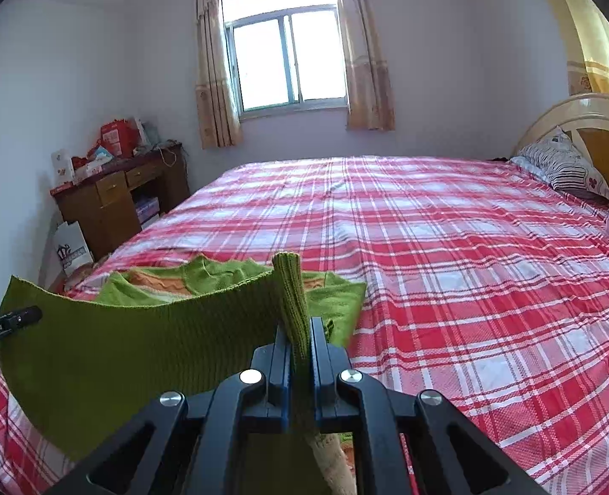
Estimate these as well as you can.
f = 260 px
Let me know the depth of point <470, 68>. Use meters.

~1.461 m

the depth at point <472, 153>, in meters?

~1.793 m

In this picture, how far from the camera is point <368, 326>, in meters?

~0.286 m

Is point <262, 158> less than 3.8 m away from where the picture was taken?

yes

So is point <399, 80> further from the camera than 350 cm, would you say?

no

